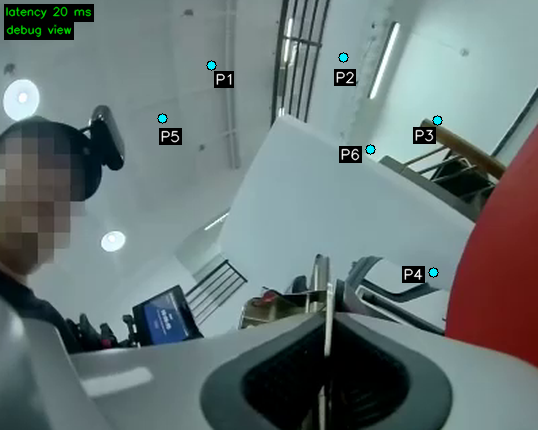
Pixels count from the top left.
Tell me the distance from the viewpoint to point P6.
Point P6 lies at roughly 12.5 feet from the camera.

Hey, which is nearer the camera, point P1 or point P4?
Point P1 and point P4 differ in depth, and the closer of them is point P4.

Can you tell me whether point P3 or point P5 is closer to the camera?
In the comparison between point P3 and point P5, the closer to the camera is point P3.

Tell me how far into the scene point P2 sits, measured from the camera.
Point P2 sits 7.2 feet from the camera.

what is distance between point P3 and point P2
distance from point P3 to point P2 is roughly 6.4 feet

